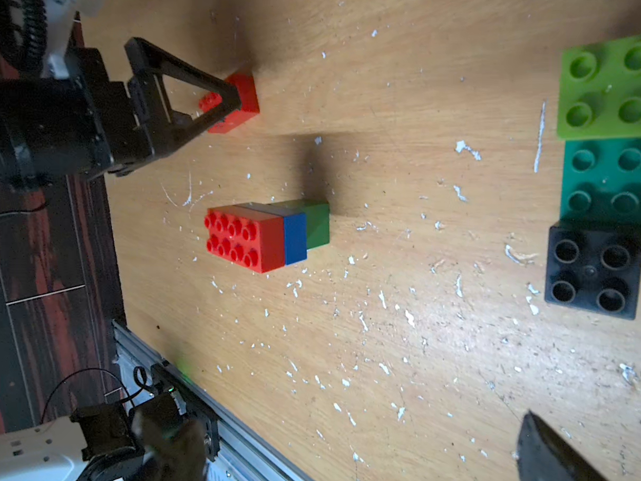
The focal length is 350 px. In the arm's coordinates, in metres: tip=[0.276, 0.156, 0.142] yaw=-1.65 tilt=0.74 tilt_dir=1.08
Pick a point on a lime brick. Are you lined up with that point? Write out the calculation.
Lime brick: pixel (613, 85)
Where the gripper would land, going straight down: (512, 296)
Gap right in the picture ≈ 0.039 m
Gap up in the picture ≈ 0.092 m
Picture right, in the arm's axes = (cos(yaw), sin(yaw)) = (cos(-1.65), sin(-1.65)) = (-0.079, -0.997)
Picture up, in the arm's axes = (-sin(yaw), cos(yaw)) = (0.997, -0.079)
Move = gap right × picture right + gap up × picture up = 0.039 × (-0.079, -0.997) + 0.092 × (0.997, -0.079) = (0.089, -0.046) m
Goal = tip + move = (0.276, 0.156) + (0.089, -0.046) = (0.365, 0.110) m
Distance to move = √(0.089² + (-0.046)²) = 0.100 m
Lined up (within 0.02 m)? 0.100 ≥ 0.02, so no
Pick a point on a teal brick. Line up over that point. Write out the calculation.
Teal brick: pixel (608, 181)
Where the gripper would land, going straight down: (512, 296)
Gap right in the picture ≈ 0.039 m
Gap up in the picture ≈ 0.060 m
Picture right, in the arm's axes = (cos(yaw), sin(yaw)) = (cos(-1.65), sin(-1.65)) = (-0.079, -0.997)
Picture up, in the arm's axes = (-sin(yaw), cos(yaw)) = (0.997, -0.079)
Move = gap right × picture right + gap up × picture up = 0.039 × (-0.079, -0.997) + 0.060 × (0.997, -0.079) = (0.057, -0.044) m
Goal = tip + move = (0.276, 0.156) + (0.057, -0.044) = (0.333, 0.112) m
Distance to move = √(0.057² + (-0.044)²) = 0.072 m
Lined up already (within 0.02 m)? 0.072 ≥ 0.02, so no
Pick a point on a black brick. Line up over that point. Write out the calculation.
Black brick: pixel (593, 272)
Where the gripper would land, going straight down: (512, 296)
Gap right in the picture ≈ 0.039 m
Gap up in the picture ≈ 0.028 m
Picture right, in the arm's axes = (cos(yaw), sin(yaw)) = (cos(-1.65), sin(-1.65)) = (-0.079, -0.997)
Picture up, in the arm's axes = (-sin(yaw), cos(yaw)) = (0.997, -0.079)
Move = gap right × picture right + gap up × picture up = 0.039 × (-0.079, -0.997) + 0.028 × (0.997, -0.079) = (0.025, -0.041) m
Goal = tip + move = (0.276, 0.156) + (0.025, -0.041) = (0.301, 0.115) m
Distance to move = √(0.025² + (-0.041)²) = 0.048 m
Lined up already (within 0.02 m)? 0.048 ≥ 0.02, so no
